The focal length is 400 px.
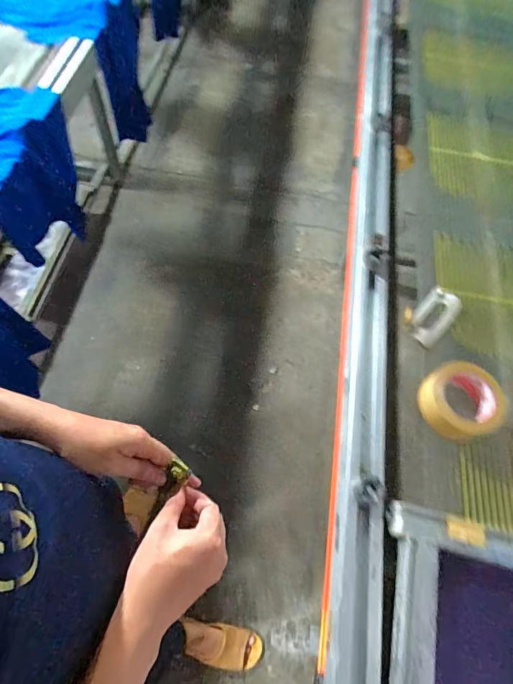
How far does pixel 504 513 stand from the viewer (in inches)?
22.90

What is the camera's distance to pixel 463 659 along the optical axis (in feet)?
1.61

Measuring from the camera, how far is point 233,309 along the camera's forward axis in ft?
5.81

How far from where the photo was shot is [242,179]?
209.6 cm

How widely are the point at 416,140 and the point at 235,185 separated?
1.16m

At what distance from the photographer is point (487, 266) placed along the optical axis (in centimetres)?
82.5

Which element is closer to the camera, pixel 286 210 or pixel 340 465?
pixel 340 465

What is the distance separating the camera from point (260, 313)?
176.0cm

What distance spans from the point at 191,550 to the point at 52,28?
55.06 inches

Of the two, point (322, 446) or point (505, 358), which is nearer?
point (505, 358)

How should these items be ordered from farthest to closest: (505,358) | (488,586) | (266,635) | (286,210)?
(286,210)
(266,635)
(505,358)
(488,586)

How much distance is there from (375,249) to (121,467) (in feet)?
1.78

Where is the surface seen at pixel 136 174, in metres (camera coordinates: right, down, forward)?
(-0.595, -0.834, 2.001)

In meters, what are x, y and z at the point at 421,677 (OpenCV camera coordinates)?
(0.182, 0.370, 0.443)

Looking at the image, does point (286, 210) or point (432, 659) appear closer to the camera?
point (432, 659)

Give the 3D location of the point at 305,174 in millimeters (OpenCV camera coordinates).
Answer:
(255, -870, 2087)

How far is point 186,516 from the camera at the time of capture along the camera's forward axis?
1.489 feet

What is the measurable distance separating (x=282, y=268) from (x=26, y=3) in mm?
1228

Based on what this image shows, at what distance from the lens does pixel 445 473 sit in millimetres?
621

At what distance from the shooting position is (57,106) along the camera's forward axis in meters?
0.89

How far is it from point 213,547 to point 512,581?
416 millimetres

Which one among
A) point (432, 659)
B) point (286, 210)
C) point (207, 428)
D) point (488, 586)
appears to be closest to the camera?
point (432, 659)

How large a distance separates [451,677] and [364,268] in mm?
588
